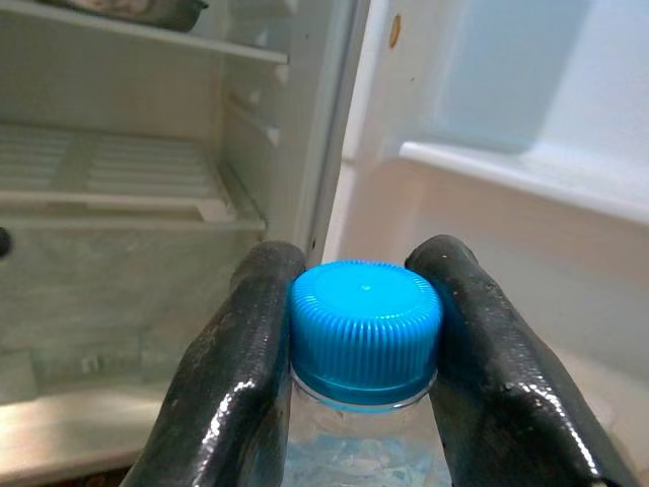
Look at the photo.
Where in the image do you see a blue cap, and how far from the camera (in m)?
(365, 331), 0.066 m
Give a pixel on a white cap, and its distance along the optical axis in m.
Not in the image
